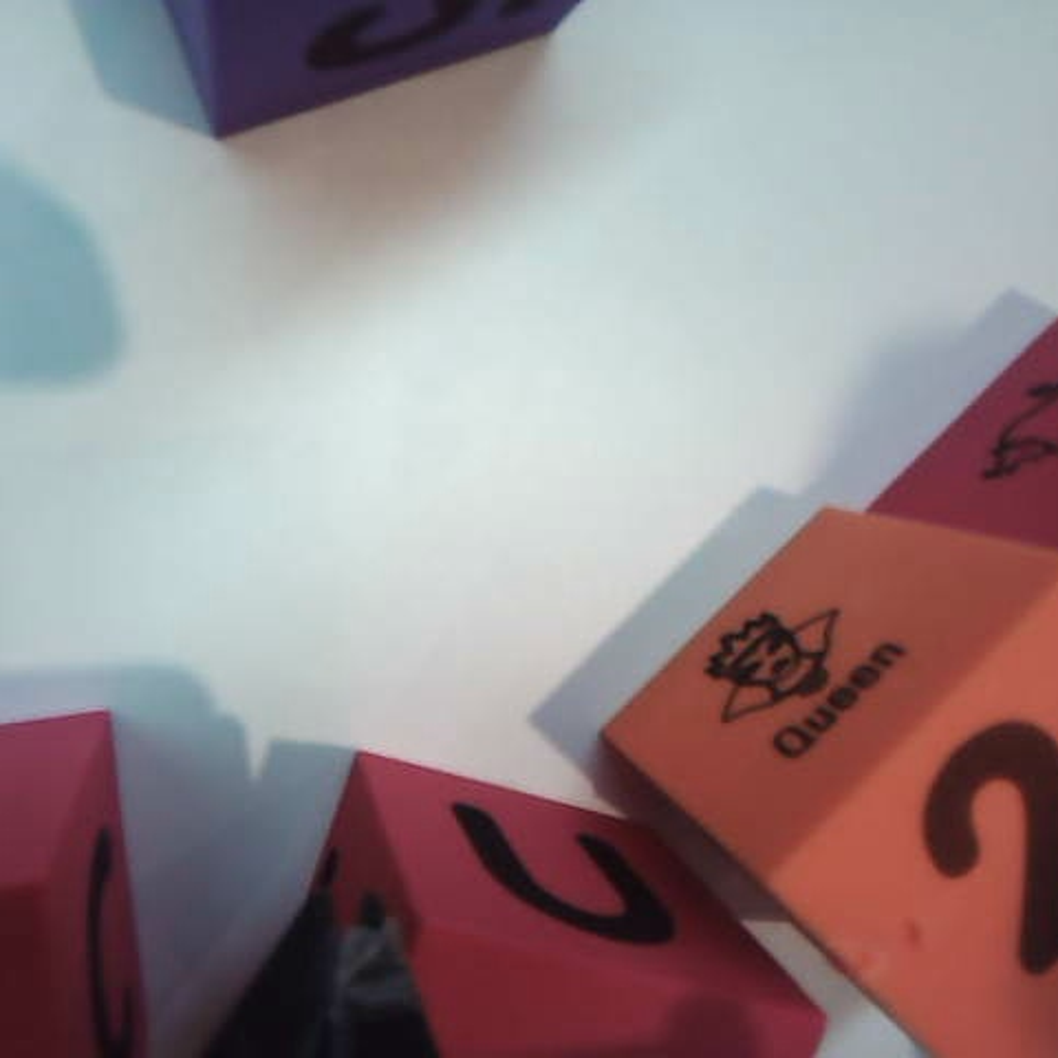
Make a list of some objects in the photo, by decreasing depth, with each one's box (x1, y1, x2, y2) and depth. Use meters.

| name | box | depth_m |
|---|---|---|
| red block | [320, 754, 824, 1058] | 0.109 |
| purple block | [168, 0, 580, 134] | 0.108 |

